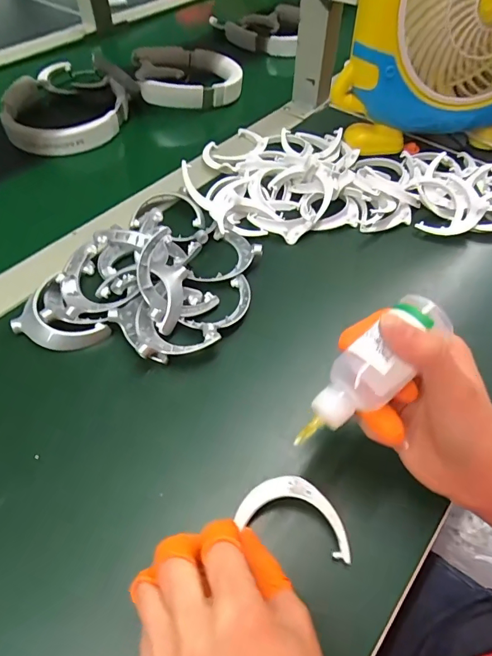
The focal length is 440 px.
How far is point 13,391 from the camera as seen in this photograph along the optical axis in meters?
0.317

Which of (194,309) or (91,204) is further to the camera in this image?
(91,204)

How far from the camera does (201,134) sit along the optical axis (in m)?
0.587

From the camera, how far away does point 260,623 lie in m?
0.181

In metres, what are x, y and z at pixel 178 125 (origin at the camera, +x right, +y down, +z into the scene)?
(-0.090, -0.270, 0.585)

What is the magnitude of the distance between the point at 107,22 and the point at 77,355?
0.702m

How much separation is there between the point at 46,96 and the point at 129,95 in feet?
0.409

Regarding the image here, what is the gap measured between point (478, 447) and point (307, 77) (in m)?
0.509

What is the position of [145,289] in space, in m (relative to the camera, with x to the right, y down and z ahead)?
(-0.080, -0.031, 0.348)

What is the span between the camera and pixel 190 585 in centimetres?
19.7

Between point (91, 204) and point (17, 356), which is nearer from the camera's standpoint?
point (17, 356)

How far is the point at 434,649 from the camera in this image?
0.379 m

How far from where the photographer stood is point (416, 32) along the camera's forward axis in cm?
46.1

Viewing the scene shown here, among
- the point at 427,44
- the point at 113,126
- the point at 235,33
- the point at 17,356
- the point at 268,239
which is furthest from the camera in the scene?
the point at 235,33

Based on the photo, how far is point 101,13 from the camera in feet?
2.441

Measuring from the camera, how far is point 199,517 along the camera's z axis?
313mm

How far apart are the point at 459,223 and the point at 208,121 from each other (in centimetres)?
34.6

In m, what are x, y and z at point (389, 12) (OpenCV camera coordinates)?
(0.185, -0.406, 0.565)

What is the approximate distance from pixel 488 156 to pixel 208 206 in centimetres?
35.4

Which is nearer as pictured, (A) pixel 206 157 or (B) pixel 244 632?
(B) pixel 244 632

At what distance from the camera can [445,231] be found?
0.427 metres

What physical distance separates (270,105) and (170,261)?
53.0cm

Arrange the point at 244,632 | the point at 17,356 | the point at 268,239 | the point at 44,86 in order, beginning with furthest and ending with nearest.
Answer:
the point at 44,86, the point at 268,239, the point at 17,356, the point at 244,632
